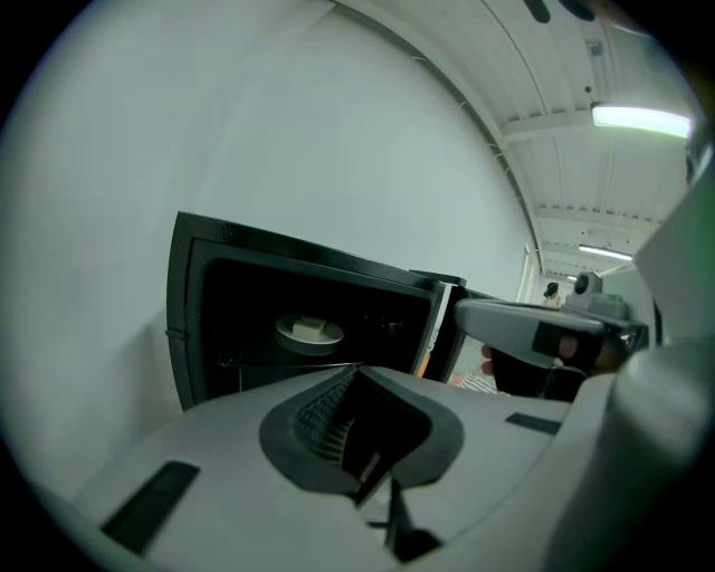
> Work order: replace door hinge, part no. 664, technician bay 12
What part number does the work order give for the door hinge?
664
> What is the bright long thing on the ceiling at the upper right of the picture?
It is a ceiling light that is switched on.
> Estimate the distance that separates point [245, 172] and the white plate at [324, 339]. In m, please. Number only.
0.591
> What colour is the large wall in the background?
The wall is white.
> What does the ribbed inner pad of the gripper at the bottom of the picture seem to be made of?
Rubber or flexible plastic
